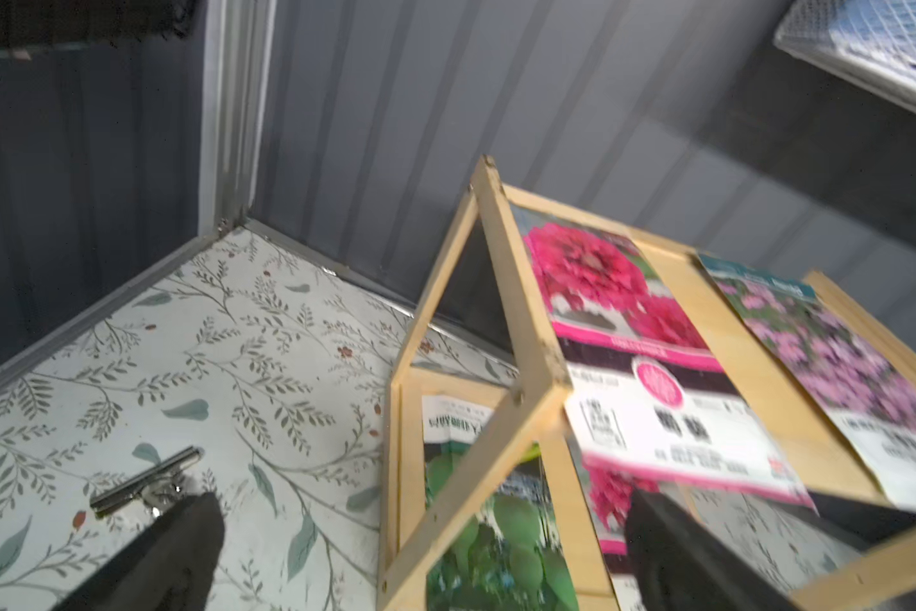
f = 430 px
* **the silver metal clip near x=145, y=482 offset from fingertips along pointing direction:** 13.4 cm.
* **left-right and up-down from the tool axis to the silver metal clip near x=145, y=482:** 18.0 cm left and 15.8 cm down.
